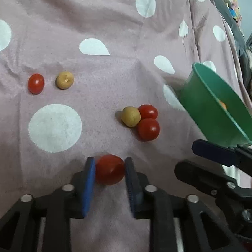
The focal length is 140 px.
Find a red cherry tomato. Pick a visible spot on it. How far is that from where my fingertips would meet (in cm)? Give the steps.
Where the fingertips would meet: pixel (110, 162), depth: about 13.1 cm
Red cherry tomato: pixel (110, 169), depth: about 11.8 cm
Forward = object depth - fingertip depth = 11.8 - 13.1 = -1.3 cm
Right of the fingertips: about 0.0 cm
Down from the fingertips: about 0.3 cm
Total distance = sqrt(forward^2 + right^2 + down^2) = sqrt((-1.3)^2 + 0.0^2 + 0.3^2) = 1.3 cm
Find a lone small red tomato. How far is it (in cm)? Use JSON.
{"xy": [36, 83], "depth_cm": 16.8}
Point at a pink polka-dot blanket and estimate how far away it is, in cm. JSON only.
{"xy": [88, 19], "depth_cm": 21.0}
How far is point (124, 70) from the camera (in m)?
0.234
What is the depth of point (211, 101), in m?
0.156
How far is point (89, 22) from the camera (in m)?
0.216
